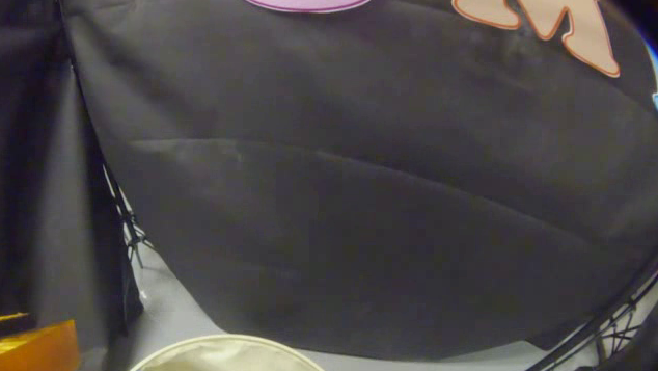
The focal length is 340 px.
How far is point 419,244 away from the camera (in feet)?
2.222

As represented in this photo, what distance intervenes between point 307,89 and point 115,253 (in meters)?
0.674

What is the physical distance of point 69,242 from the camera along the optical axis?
0.570 metres

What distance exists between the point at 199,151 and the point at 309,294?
47.4 centimetres

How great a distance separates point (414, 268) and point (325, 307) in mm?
270

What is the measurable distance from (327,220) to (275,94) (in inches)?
11.98

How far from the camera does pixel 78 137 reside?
56.0 centimetres

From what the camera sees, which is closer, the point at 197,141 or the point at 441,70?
the point at 441,70

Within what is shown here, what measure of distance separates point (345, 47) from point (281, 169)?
29.7cm

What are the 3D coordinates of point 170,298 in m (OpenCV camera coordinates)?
(-0.503, 0.406, 0.908)

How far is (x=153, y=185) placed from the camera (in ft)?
2.299

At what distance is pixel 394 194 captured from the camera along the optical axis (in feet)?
2.100

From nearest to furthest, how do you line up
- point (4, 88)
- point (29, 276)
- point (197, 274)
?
point (4, 88), point (29, 276), point (197, 274)

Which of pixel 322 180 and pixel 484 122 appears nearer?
pixel 484 122

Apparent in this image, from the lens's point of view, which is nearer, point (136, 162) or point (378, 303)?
point (136, 162)

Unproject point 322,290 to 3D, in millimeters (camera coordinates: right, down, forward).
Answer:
(-10, 288, 775)

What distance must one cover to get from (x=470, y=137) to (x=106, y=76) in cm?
73.0

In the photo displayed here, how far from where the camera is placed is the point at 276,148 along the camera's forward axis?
62.5 cm

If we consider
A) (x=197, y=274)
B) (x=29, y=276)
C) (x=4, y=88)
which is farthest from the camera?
(x=197, y=274)

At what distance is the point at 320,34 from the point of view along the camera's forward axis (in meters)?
0.520

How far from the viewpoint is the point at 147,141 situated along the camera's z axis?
645 mm

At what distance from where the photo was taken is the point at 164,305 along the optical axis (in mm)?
891

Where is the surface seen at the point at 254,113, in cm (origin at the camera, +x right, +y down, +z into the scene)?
(-12.9, -15.6, 60.0)
